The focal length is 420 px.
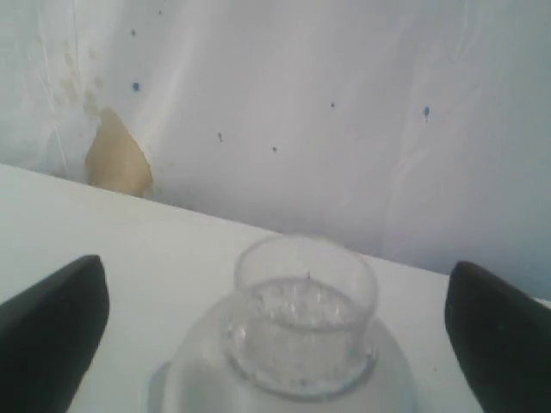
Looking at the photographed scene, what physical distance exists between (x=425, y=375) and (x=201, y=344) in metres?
0.18

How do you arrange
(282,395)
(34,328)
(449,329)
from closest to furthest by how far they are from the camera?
(34,328), (449,329), (282,395)

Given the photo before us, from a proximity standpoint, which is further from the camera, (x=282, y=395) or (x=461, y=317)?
(x=282, y=395)

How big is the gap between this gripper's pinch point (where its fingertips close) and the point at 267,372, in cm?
22.3

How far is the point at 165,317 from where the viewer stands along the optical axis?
1.234 ft

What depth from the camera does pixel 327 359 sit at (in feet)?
1.09

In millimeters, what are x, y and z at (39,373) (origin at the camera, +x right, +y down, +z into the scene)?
(-49, 39, 89)

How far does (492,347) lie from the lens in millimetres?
99

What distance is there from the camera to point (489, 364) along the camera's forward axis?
0.10 metres

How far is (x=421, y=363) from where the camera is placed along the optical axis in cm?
34.3

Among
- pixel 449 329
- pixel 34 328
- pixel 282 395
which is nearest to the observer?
pixel 34 328

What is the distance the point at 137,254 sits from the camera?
0.46 meters

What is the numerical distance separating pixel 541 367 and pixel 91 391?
311mm

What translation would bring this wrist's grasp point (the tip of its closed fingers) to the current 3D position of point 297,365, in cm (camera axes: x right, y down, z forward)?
(1.6, 10.2, 20.5)

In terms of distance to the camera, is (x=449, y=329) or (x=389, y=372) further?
(x=389, y=372)

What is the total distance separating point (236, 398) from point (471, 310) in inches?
9.21

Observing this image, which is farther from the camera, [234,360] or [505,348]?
[234,360]

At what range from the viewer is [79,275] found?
0.10m

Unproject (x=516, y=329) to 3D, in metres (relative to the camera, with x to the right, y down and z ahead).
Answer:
(0.051, 0.030, 0.090)

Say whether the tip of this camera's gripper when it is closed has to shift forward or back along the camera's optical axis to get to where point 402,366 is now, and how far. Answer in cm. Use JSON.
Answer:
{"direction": "forward", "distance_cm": 21.8}

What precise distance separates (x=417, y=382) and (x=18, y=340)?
1.039 feet

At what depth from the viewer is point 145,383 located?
1.037 feet

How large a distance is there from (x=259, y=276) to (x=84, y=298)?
1.050 ft

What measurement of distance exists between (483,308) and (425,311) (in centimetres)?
31.9

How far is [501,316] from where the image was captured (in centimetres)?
9.5

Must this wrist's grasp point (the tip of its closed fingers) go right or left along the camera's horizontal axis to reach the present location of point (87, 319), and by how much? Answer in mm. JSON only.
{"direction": "left", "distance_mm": 49}

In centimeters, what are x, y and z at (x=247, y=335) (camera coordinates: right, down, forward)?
(-2.2, 11.9, 34.2)
